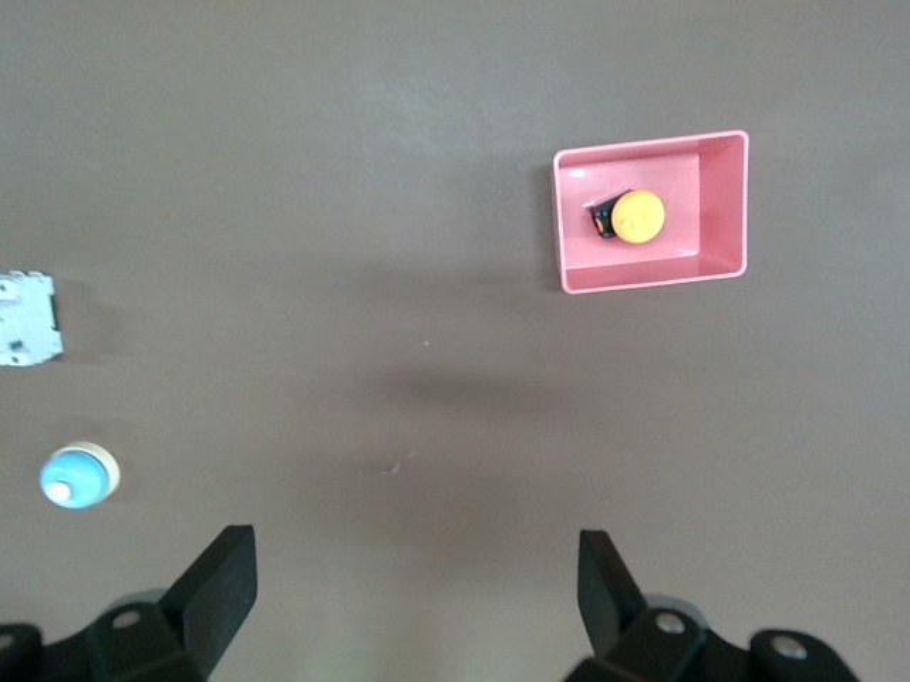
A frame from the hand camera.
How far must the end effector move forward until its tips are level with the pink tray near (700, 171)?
approx. 327 mm
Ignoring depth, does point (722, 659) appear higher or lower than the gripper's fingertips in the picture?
lower
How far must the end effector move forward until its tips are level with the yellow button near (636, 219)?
approx. 259 mm
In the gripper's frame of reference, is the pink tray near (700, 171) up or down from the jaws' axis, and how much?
up by 171 mm
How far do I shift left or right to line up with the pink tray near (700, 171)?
right by 222 mm
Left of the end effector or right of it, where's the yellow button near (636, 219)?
right
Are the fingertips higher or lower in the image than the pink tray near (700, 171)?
lower
